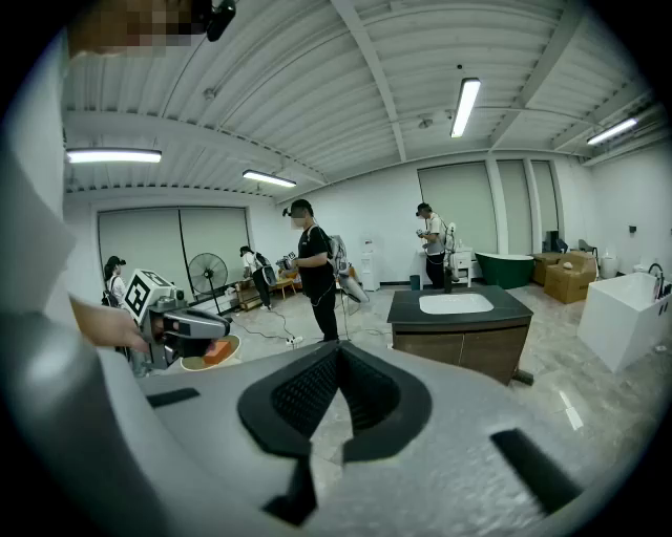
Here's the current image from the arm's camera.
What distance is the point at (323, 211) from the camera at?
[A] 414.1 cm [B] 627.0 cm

A

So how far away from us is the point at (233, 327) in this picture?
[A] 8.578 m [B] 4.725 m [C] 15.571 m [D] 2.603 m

D

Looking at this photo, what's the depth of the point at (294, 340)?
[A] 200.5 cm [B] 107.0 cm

A

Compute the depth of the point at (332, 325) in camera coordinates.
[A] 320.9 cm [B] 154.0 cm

B

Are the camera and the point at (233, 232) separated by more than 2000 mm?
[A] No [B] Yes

B

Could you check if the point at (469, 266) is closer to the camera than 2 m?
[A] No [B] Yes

A

